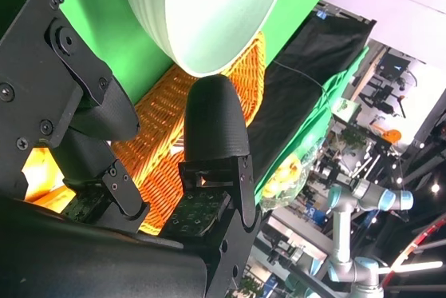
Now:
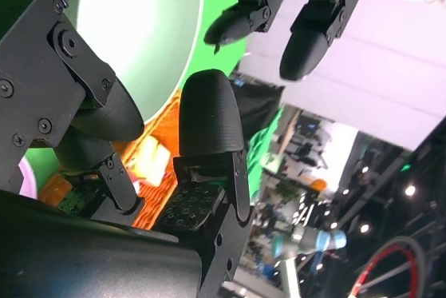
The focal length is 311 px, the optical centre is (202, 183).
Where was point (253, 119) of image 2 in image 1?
[331, 60]
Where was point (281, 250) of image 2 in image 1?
[337, 202]
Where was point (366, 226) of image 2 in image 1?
[438, 186]
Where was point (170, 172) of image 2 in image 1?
hidden
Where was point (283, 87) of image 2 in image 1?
[374, 22]
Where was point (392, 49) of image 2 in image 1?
out of view
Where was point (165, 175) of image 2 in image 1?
hidden
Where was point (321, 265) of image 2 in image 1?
[376, 219]
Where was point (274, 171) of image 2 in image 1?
[346, 119]
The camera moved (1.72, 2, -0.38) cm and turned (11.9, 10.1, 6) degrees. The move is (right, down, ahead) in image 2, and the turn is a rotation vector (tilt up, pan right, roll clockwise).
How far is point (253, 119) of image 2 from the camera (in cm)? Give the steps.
Match in image 1: (331, 60)
Lens distortion: small
Without the rotation = (331, 60) rotated by (-11.9, -10.1, -6) degrees = (256, 126)
Parallax in y = 126 - 119 = 7 px, too small to triangulate
Depth by eye ~ 117.0 cm
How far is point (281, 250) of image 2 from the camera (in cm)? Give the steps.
Match in image 1: (337, 202)
Lens distortion: small
Without the rotation = (337, 202) rotated by (-11.9, -10.1, -6) degrees = (283, 254)
Parallax in y = 254 - 250 = 4 px, too small to triangulate
Depth by eye ~ 151.9 cm
